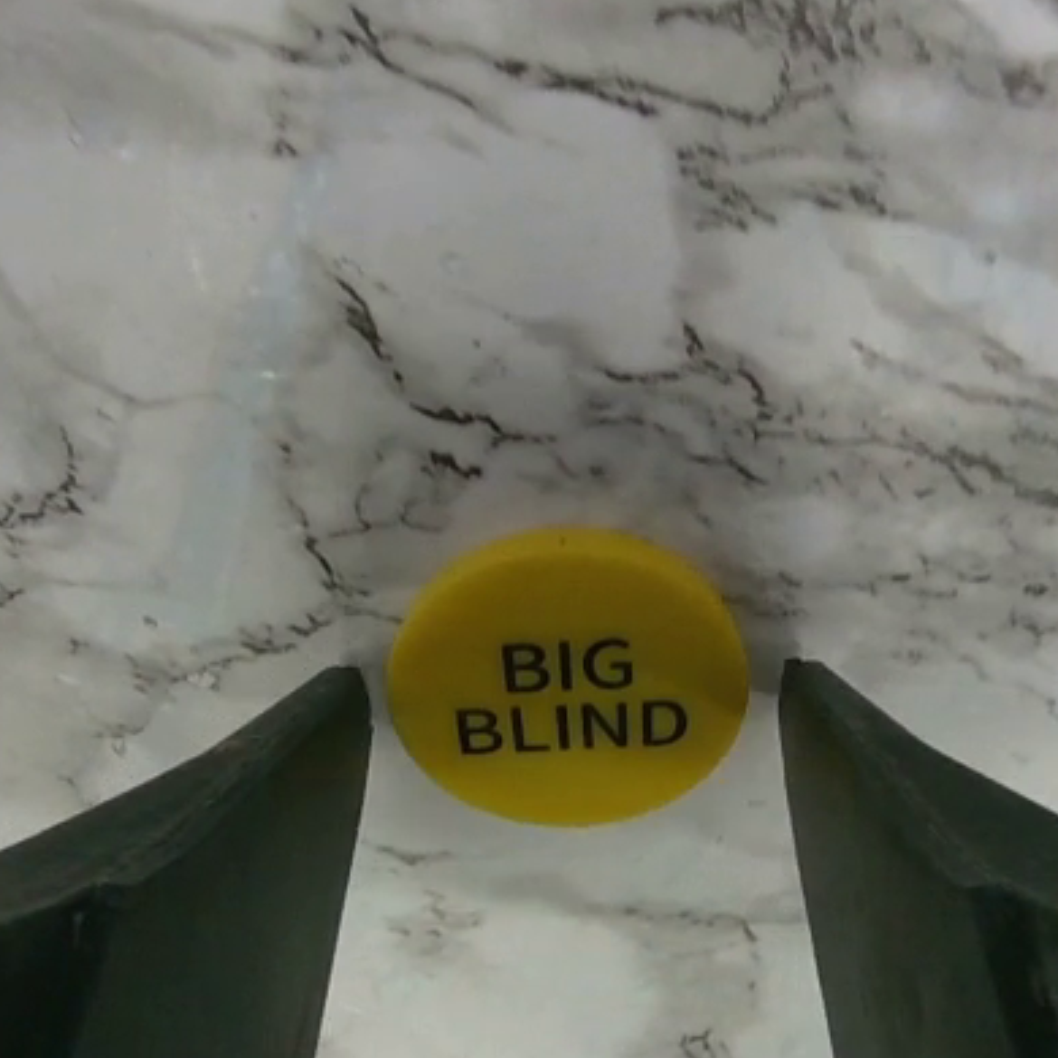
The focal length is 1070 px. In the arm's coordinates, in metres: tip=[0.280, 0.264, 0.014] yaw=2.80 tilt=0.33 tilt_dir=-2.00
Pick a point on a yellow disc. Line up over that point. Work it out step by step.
Yellow disc: pixel (565, 668)
Where the gripper would land: (574, 686)
Gap right in the image ≈ -0.001 m
Gap up in the image ≈ 0.006 m
Image right, in the arm's axes = (cos(yaw), sin(yaw)) = (cos(2.80), sin(2.80)) = (-0.942, 0.335)
Image up, in the arm's axes = (-sin(yaw), cos(yaw)) = (-0.335, -0.942)
Move = gap right × image right + gap up × image up = -0.001 × (-0.942, 0.335) + 0.006 × (-0.335, -0.942) = (-0.001, -0.006) m
Goal = tip + move = (0.280, 0.264) + (-0.001, -0.006) = (0.279, 0.258) m
Length of the move = √((-0.001)² + (-0.006)²) = 0.006 m
Lined up to begin with (within 0.02 m)? 0.006 < 0.02, so yes
